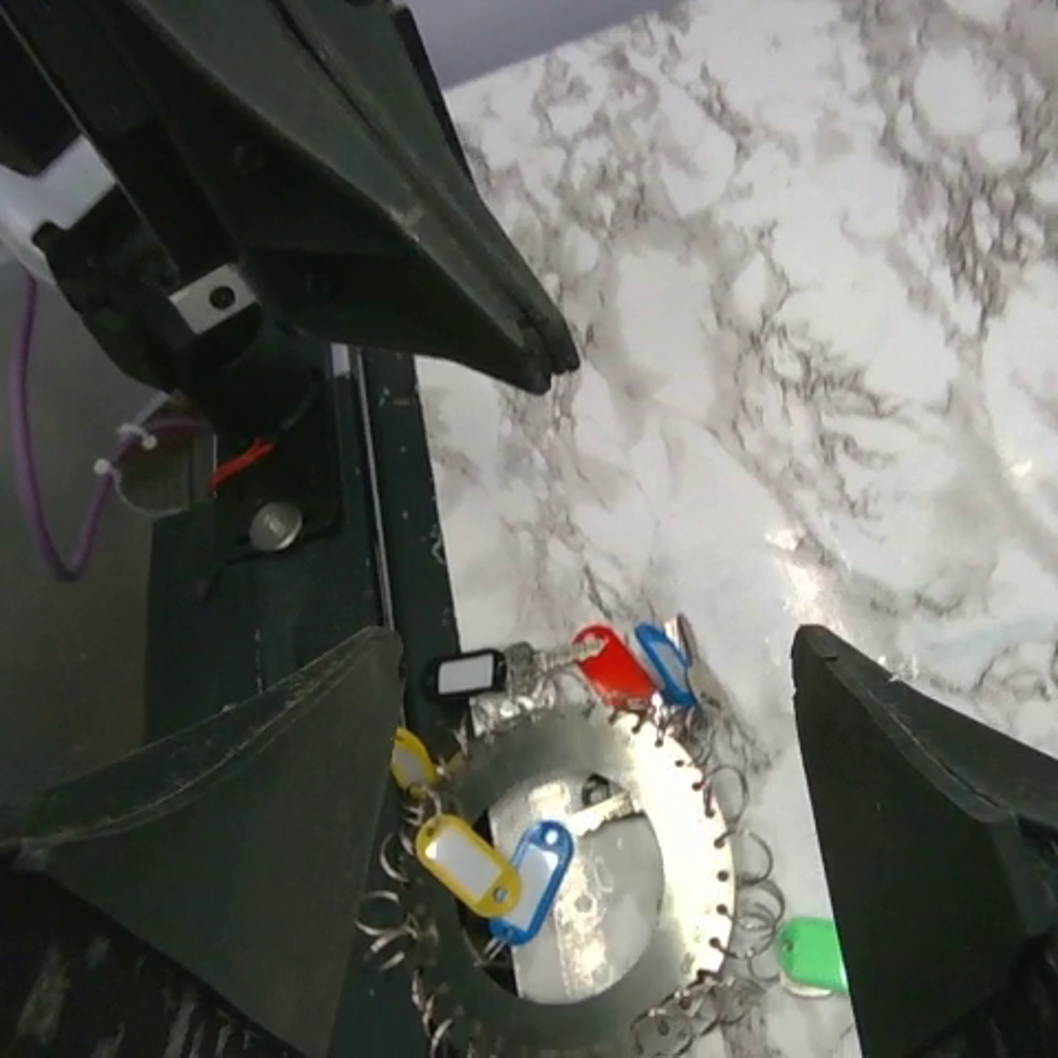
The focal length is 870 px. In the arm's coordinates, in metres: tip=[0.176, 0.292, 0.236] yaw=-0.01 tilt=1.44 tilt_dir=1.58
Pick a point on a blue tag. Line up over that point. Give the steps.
Blue tag: at (545, 847)
Spot straight below the gripper: (718, 880)
Gap right in the picture ~ -0.068 m
Gap up in the picture ~ 0.016 m
Picture right, in the arm's axes = (cos(yaw), sin(yaw)) = (cos(-0.01), sin(-0.01)) = (1.000, -0.010)
Picture up, in the arm's axes = (-sin(yaw), cos(yaw)) = (0.010, 1.000)
Move = gap right * picture right + gap up * picture up = -0.068 * (1.000, -0.010) + 0.016 * (0.010, 1.000) = (-0.068, 0.017) m
New position = tip + move = (0.176, 0.292) + (-0.068, 0.017) = (0.108, 0.309) m
Length of the move = sqrt((-0.068)**2 + 0.017**2) = 0.070 m
Lined up to begin with (within 0.02 m)? 0.070 >= 0.02, so no
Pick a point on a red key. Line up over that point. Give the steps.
Red key: at (618, 677)
Spot straight below the gripper: (718, 880)
Gap right in the picture ~ -0.037 m
Gap up in the picture ~ 0.084 m
Picture right, in the arm's axes = (cos(yaw), sin(yaw)) = (cos(-0.01), sin(-0.01)) = (1.000, -0.010)
Picture up, in the arm's axes = (-sin(yaw), cos(yaw)) = (0.010, 1.000)
Move = gap right * picture right + gap up * picture up = -0.037 * (1.000, -0.010) + 0.084 * (0.010, 1.000) = (-0.036, 0.084) m
New position = tip + move = (0.176, 0.292) + (-0.036, 0.084) = (0.140, 0.376) m
Length of the move = sqrt((-0.036)**2 + 0.084**2) = 0.091 m
Lined up to begin with (within 0.02 m)? 0.091 >= 0.02, so no
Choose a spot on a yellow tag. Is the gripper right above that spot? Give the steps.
Yellow tag: at (413, 770)
Spot straight below the gripper: (718, 880)
Gap right in the picture ~ -0.125 m
Gap up in the picture ~ 0.049 m
Picture right, in the arm's axes = (cos(yaw), sin(yaw)) = (cos(-0.01), sin(-0.01)) = (1.000, -0.010)
Picture up, in the arm's axes = (-sin(yaw), cos(yaw)) = (0.010, 1.000)
Move = gap right * picture right + gap up * picture up = -0.125 * (1.000, -0.010) + 0.049 * (0.010, 1.000) = (-0.125, 0.050) m
New position = tip + move = (0.176, 0.292) + (-0.125, 0.050) = (0.051, 0.342) m
Length of the move = sqrt((-0.125)**2 + 0.050**2) = 0.135 m
Lined up (within 0.02 m)? 0.135 >= 0.02, so no
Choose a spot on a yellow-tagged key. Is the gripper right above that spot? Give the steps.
Yellow-tagged key: at (472, 869)
Spot straight below the gripper: (718, 880)
Gap right in the picture ~ -0.097 m
Gap up in the picture ~ 0.008 m
Picture right, in the arm's axes = (cos(yaw), sin(yaw)) = (cos(-0.01), sin(-0.01)) = (1.000, -0.010)
Picture up, in the arm's axes = (-sin(yaw), cos(yaw)) = (0.010, 1.000)
Move = gap right * picture right + gap up * picture up = -0.097 * (1.000, -0.010) + 0.008 * (0.010, 1.000) = (-0.097, 0.009) m
New position = tip + move = (0.176, 0.292) + (-0.097, 0.009) = (0.079, 0.301) m
Length of the move = sqrt((-0.097)**2 + 0.009**2) = 0.097 m
Lined up (within 0.02 m)? 0.097 >= 0.02, so no
